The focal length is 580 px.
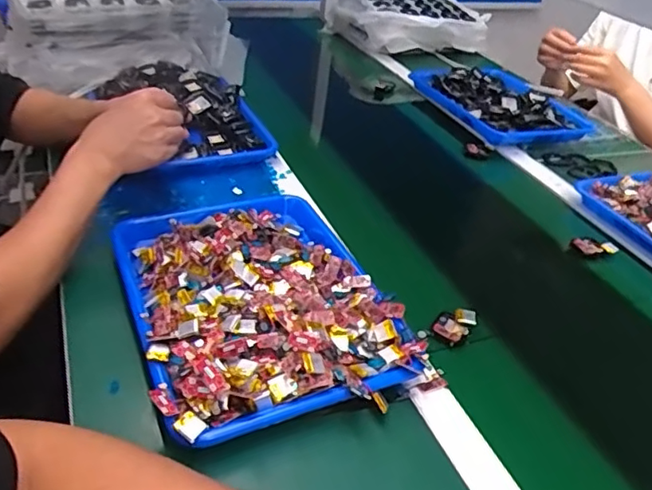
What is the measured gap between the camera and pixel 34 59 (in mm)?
961

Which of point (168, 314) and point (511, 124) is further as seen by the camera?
point (511, 124)

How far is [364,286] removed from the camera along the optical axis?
2.054 feet

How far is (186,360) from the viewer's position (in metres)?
0.510

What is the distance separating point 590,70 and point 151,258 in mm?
921

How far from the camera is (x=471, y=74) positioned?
1175 mm

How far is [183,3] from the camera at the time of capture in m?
1.042

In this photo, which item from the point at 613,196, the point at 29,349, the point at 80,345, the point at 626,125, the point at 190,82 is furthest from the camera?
the point at 626,125

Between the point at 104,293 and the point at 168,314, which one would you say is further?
the point at 104,293

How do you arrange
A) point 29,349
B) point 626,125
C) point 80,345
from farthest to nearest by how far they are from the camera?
point 626,125, point 29,349, point 80,345

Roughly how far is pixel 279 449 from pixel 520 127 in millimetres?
750

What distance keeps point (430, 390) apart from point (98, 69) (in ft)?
2.677

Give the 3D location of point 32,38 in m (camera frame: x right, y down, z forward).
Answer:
(-0.481, -0.338, 0.952)

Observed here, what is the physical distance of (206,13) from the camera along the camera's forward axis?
1.051 m

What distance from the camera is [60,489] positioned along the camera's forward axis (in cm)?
38.0

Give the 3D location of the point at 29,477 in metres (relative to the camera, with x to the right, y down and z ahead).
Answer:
(-0.193, 0.152, 0.379)

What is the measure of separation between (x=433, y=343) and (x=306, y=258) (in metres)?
0.167

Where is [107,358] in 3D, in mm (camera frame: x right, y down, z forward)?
(-242, 126, 643)

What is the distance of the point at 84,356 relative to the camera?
63.3 cm

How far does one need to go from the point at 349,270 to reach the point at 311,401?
0.187 meters

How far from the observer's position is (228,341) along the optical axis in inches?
20.14

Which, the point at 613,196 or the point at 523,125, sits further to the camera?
the point at 523,125

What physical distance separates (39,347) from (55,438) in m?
0.367
